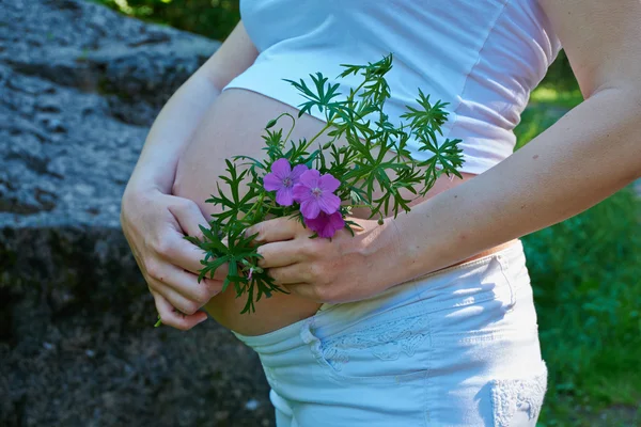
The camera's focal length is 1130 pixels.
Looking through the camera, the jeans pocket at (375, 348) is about 43in away.
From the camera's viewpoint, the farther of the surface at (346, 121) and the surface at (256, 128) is the surface at (256, 128).
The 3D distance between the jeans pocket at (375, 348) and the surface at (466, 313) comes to 4in.
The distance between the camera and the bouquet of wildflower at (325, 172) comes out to 40in.
